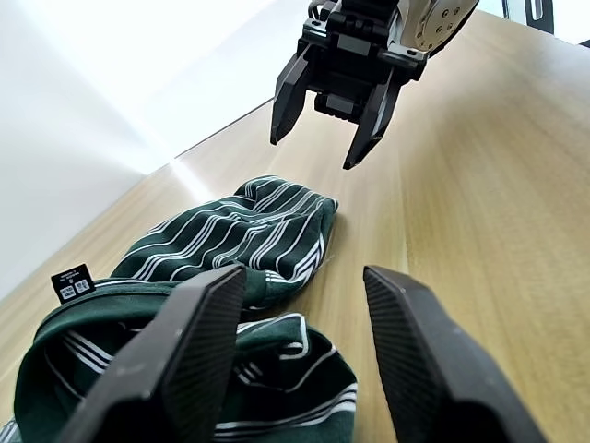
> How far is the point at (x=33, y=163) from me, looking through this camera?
about 62.6 centimeters
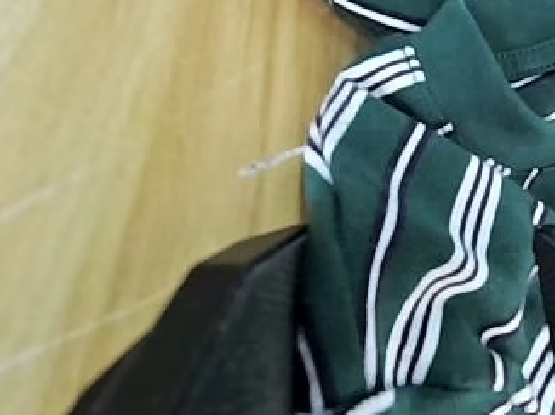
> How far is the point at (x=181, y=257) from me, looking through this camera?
about 10.8 centimeters
